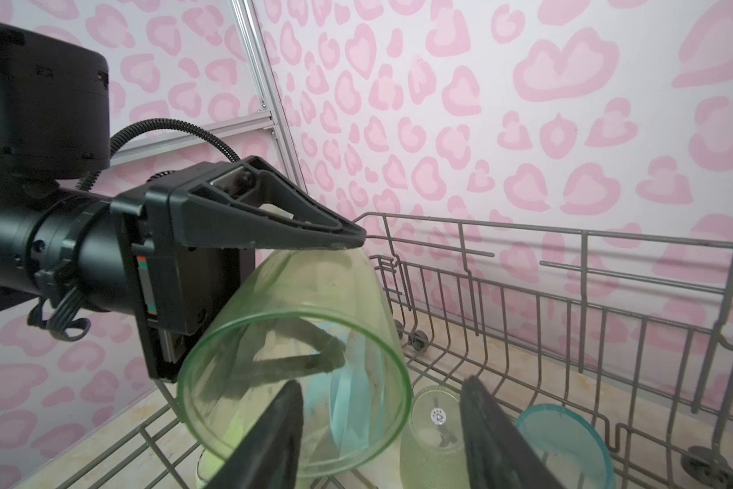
lateral move to align with the teal cup at (561,441): 5.0 inches to the right
L/R offset from the gripper to the textured green cup at (438,436): 2.0 inches to the right
remaining end effector advance to the textured green cup at (438,436): 3.3 inches
